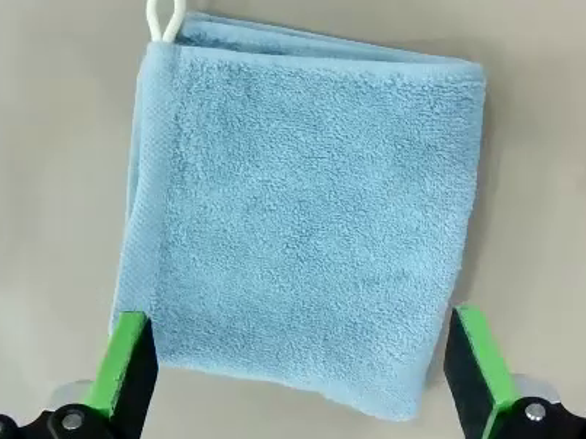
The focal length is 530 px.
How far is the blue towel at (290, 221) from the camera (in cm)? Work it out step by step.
Actual span ≈ 17.8 cm
Opposite edges: (262, 380), (324, 36)
Apparent span = √((324 - 262)² + (380 - 36)²) = 350 px
Depth = focal length · actual span / apparent span = 530 · 17.8 / 350 = 27.0 cm
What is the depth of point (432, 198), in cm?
22.6
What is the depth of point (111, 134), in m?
0.314
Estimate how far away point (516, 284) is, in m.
0.229
